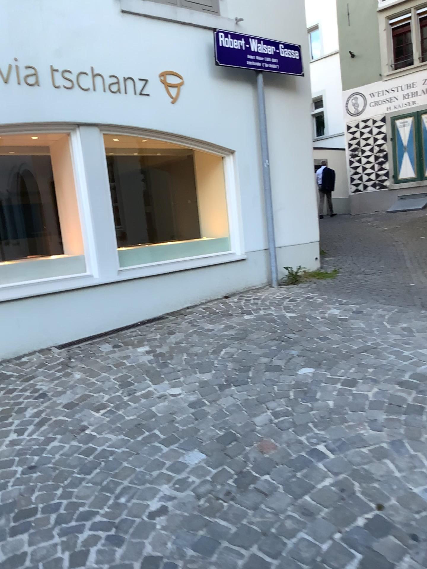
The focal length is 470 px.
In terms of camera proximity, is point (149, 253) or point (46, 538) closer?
point (46, 538)

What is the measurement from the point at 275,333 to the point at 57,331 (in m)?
1.84

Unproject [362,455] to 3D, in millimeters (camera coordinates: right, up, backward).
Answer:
(665, -787, -2102)

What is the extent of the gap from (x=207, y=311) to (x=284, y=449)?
2485 mm

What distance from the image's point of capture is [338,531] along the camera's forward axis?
1.72 metres

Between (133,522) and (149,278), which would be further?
(149,278)

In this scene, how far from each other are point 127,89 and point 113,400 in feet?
9.35

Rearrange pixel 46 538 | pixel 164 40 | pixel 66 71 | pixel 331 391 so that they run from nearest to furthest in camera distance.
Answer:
1. pixel 46 538
2. pixel 331 391
3. pixel 66 71
4. pixel 164 40

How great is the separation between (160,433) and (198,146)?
10.6ft

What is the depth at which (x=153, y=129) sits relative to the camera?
4.50 metres

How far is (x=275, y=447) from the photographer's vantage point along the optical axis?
7.41 feet

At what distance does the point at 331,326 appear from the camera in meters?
3.81

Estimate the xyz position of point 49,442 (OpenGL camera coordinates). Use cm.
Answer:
(-87, -88, -253)

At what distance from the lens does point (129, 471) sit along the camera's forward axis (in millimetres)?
2207

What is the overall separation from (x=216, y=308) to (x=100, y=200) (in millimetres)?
1508

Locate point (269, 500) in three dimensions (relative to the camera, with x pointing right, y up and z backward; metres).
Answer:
(0.23, -0.90, -1.91)

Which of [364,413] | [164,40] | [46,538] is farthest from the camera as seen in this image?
[164,40]

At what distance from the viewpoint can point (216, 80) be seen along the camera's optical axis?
4902mm

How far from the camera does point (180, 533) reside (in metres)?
1.79

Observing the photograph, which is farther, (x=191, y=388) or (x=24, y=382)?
(x=24, y=382)

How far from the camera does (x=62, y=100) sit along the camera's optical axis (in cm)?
396

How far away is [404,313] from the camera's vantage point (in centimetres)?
402

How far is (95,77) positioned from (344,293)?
3.07 m
